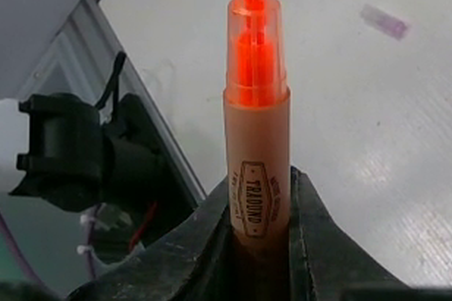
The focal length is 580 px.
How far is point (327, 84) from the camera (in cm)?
48.3
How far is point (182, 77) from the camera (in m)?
0.60
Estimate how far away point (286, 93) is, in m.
0.09
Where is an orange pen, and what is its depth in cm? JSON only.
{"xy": [257, 90], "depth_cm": 8.9}
